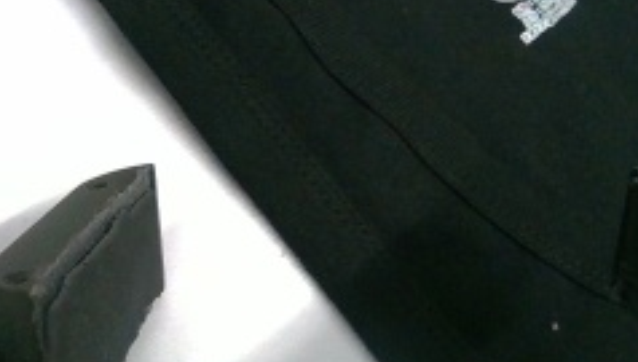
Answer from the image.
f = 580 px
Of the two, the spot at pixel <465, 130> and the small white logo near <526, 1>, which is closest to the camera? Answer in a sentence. Out of the spot at pixel <465, 130> and the small white logo near <526, 1>, closest to the camera is the spot at pixel <465, 130>.
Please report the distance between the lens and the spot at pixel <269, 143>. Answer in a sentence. Measured from the camera, the spot at pixel <269, 143> is 12.2 centimeters away.
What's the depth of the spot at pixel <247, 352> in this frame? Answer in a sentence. The spot at pixel <247, 352> lies at roughly 10.7 centimeters from the camera.
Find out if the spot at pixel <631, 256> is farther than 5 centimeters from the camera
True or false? True
